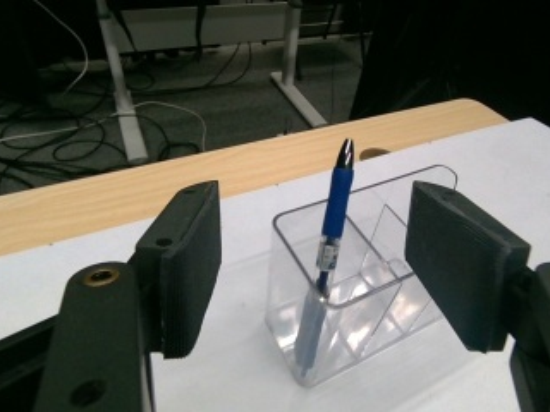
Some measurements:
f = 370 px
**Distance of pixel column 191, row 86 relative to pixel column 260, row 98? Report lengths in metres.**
Around 0.329 metres

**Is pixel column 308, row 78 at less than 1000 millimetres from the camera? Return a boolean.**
False

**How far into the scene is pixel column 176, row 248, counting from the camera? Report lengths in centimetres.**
Around 7.5 centimetres

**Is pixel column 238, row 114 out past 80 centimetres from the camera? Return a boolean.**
True

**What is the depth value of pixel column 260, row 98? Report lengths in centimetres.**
Around 172.6 centimetres

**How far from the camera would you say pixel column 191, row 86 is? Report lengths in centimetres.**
Around 175.3 centimetres

